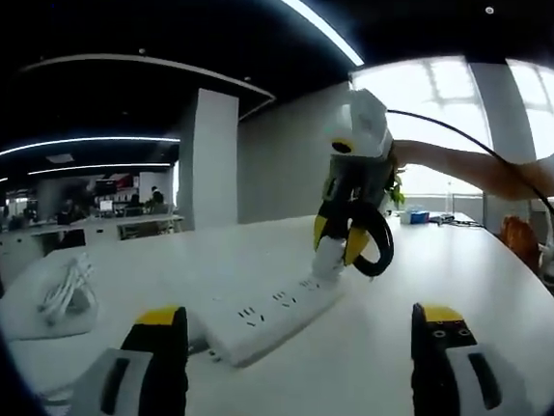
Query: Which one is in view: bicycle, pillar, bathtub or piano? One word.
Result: Pillar
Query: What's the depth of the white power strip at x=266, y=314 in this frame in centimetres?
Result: 17.1
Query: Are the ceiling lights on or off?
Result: The ceiling lights are on.
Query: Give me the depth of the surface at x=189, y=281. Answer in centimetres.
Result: 31.1
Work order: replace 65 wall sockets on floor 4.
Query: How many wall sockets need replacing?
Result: 65 wall sockets
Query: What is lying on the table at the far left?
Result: It is a bundle of white cable.
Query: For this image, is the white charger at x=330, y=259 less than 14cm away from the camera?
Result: no
